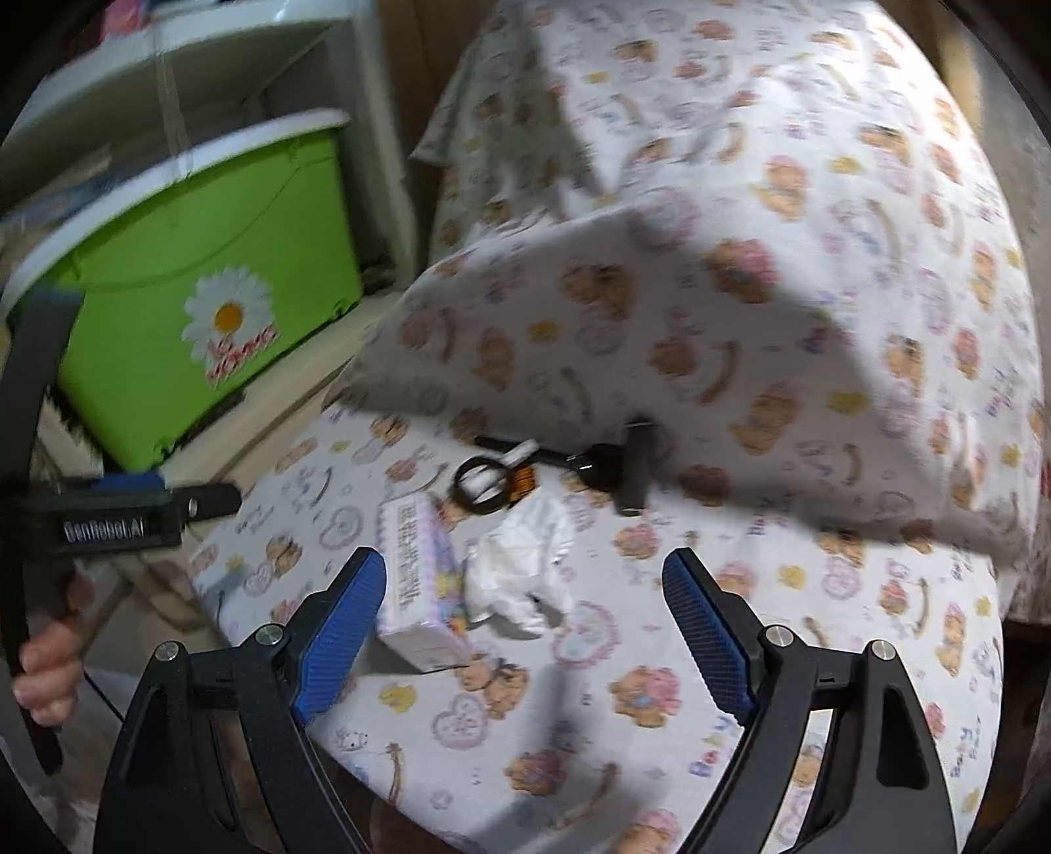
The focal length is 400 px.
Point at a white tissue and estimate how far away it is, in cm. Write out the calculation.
Position in the image: (512, 567)
Opposite edges: (467, 564), (558, 562)
Size in pixels = sqrt((558 - 467)^2 + (564 - 562)^2) = 91 px
Real size: about 4.6 cm
Distance = focal length * real size / size in pixels = 400 * 4.6 / 91 = 20.2 cm
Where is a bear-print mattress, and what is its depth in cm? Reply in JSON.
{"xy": [739, 223], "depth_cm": 14.2}
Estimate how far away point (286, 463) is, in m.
0.31
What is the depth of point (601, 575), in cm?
20.2
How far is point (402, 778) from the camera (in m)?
0.13
